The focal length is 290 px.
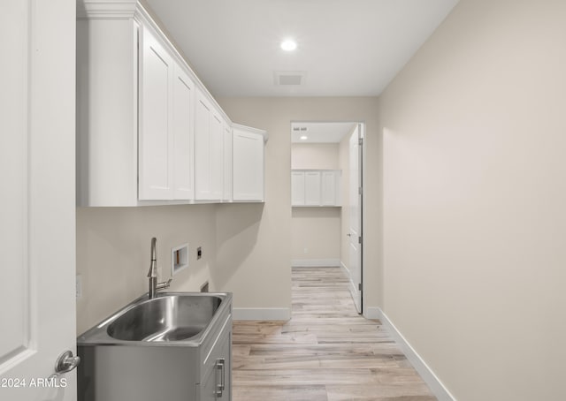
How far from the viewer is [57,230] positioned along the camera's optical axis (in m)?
0.90

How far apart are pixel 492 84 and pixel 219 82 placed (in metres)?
2.39

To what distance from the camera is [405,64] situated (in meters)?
2.64

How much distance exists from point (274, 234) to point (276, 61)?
185 centimetres

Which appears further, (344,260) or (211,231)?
(344,260)

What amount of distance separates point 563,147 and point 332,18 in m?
1.53

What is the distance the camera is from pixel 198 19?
2.00 m

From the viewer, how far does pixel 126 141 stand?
1122 millimetres

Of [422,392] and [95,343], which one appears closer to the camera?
[95,343]

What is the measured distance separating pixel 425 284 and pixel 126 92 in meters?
2.33

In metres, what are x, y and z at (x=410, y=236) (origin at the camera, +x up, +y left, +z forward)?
(-0.31, -1.12, 2.54)

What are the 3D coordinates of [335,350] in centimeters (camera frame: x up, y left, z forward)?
(-141, -50, 274)

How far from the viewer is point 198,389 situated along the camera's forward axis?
3.85 feet

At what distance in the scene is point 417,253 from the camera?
2.40 meters

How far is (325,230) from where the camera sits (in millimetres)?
6141

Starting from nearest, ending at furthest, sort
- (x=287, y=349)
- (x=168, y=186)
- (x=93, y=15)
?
1. (x=93, y=15)
2. (x=168, y=186)
3. (x=287, y=349)

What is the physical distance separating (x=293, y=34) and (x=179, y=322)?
2131 millimetres

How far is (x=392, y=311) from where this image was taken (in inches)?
119

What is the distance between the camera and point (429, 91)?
2205mm

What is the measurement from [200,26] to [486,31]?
180 cm

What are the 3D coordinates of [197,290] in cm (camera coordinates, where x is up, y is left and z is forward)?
(-87, 82, 280)

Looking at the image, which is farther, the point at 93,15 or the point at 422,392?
the point at 422,392

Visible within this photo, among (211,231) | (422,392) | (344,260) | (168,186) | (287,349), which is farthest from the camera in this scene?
(344,260)
